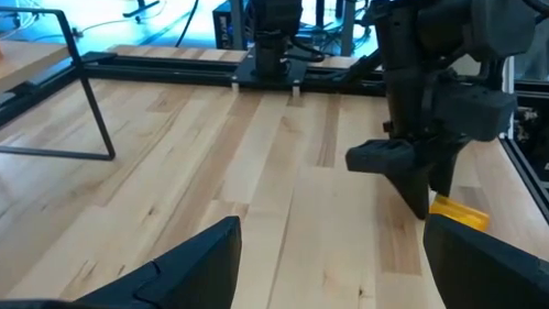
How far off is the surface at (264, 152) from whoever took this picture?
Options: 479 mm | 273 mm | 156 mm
479 mm
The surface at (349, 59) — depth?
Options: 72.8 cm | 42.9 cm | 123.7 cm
72.8 cm
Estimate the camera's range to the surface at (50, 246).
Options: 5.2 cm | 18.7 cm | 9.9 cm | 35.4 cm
35.4 cm
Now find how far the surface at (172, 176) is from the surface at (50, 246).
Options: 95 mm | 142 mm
142 mm
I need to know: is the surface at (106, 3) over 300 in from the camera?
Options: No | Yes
No
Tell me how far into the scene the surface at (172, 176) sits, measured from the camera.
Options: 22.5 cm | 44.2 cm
44.2 cm
